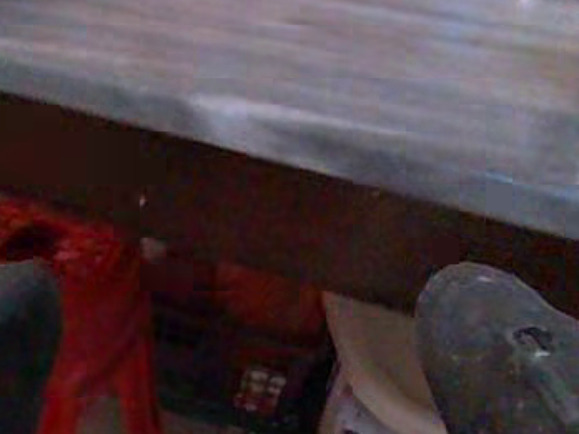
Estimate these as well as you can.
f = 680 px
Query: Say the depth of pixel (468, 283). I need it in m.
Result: 0.100
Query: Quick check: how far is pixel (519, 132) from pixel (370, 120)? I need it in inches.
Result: 2.4
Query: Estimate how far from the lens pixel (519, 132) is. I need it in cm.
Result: 27.4
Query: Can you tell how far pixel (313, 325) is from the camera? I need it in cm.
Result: 84.2
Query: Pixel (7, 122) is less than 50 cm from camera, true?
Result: yep
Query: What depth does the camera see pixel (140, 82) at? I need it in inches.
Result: 9.8
